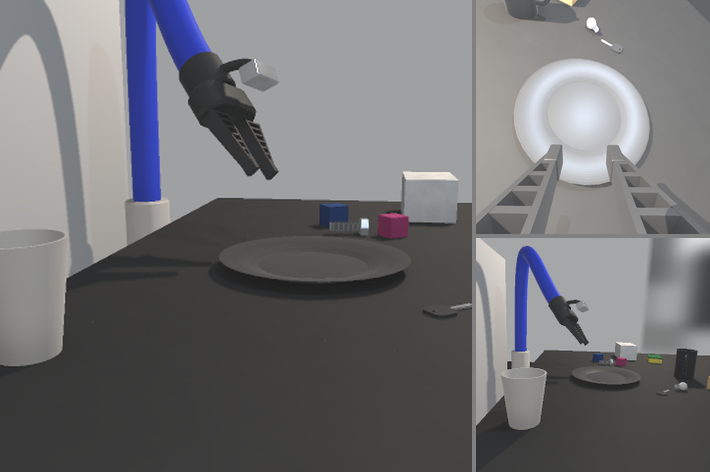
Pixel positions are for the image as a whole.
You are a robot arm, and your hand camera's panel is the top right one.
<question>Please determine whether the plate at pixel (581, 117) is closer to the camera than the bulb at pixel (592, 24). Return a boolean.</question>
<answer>true</answer>
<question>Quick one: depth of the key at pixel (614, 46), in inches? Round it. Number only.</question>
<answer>14</answer>
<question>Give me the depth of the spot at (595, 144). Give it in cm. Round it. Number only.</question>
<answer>23</answer>
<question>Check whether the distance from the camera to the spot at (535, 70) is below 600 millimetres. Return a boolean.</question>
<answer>true</answer>
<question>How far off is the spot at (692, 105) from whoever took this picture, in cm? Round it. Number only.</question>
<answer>34</answer>
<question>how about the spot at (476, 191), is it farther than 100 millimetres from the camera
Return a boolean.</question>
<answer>true</answer>
